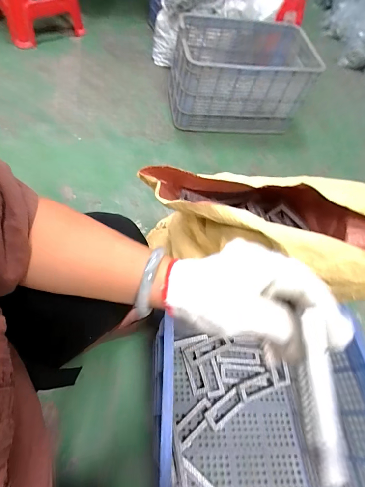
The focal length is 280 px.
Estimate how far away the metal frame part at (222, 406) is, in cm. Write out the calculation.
Endpoints: (208, 425), (241, 392)
Actual size ≈ 10.9 cm
Apparent size = √((241 − 208)² + (425 − 392)²) = 47 px
Distance from the camera = focal length × actual size / apparent size = 280 × 10.9 / 47 = 64.9 cm
